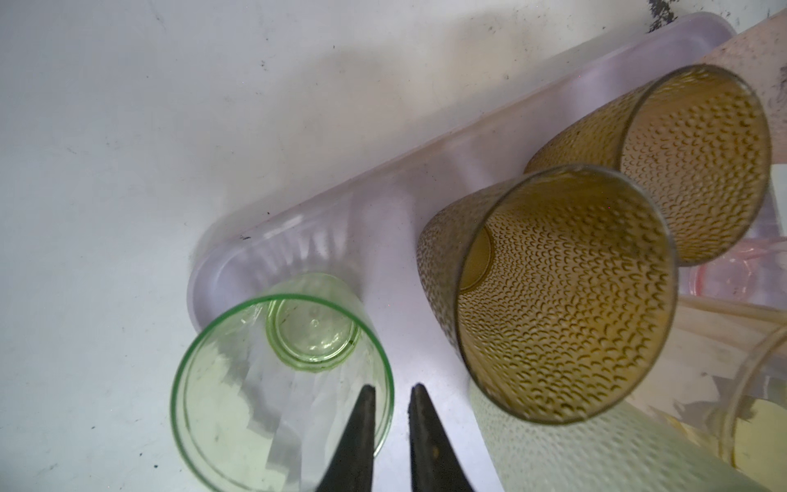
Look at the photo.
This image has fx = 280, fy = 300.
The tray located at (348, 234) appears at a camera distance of 16.9 cm.
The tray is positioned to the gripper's left.
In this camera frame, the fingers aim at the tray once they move up.
